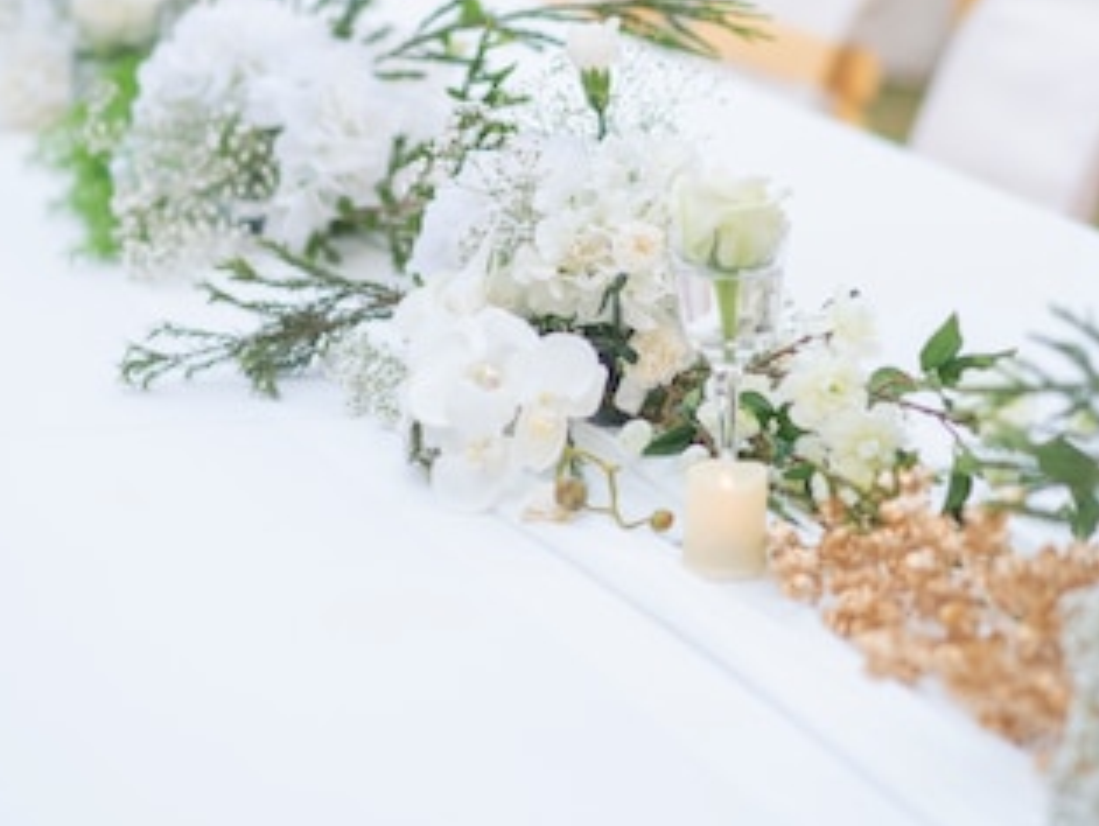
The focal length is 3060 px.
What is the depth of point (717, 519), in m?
1.963
